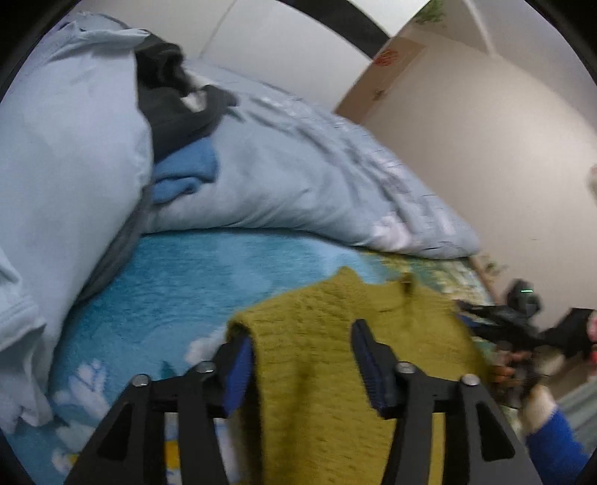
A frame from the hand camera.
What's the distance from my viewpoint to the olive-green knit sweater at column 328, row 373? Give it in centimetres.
14.5 cm or so.

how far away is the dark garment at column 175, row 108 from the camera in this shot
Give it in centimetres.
13.7 cm, roughly.

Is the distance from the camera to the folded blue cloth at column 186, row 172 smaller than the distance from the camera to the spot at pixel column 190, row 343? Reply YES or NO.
NO

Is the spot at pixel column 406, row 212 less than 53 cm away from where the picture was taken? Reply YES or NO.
YES

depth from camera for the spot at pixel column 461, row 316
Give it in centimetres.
The depth is 31.9 cm.

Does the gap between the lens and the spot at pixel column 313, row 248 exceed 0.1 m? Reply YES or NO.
YES

